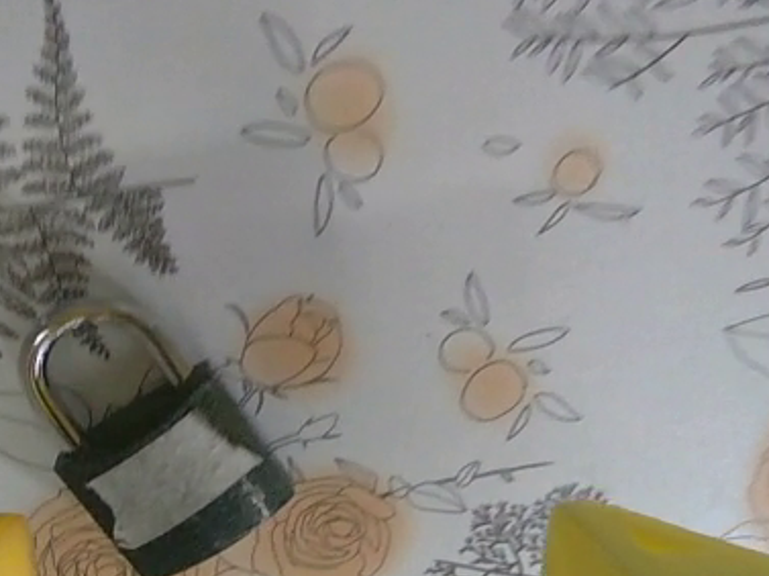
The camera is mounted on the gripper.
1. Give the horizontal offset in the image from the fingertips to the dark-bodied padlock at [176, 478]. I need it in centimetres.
1.9 cm to the left
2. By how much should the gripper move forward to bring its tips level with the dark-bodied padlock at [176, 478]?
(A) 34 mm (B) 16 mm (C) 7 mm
A
